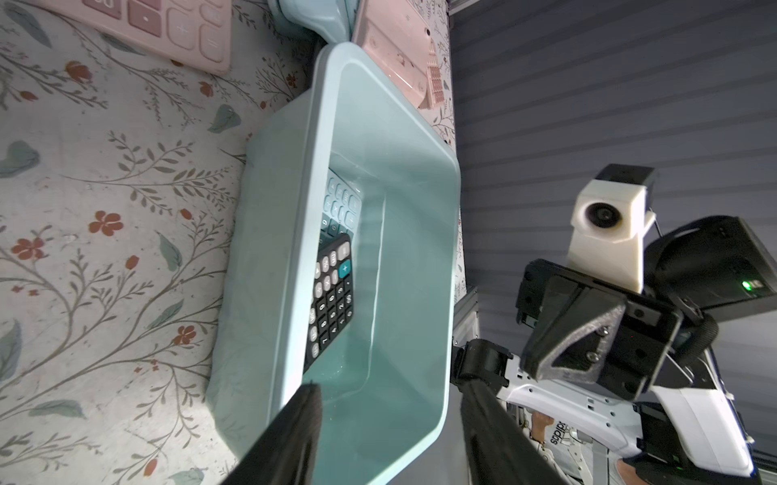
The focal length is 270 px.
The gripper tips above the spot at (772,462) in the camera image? yes
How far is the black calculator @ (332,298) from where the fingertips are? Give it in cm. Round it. 22 cm
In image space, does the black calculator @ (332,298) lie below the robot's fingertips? no
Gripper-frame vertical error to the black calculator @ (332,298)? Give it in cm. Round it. down 11 cm
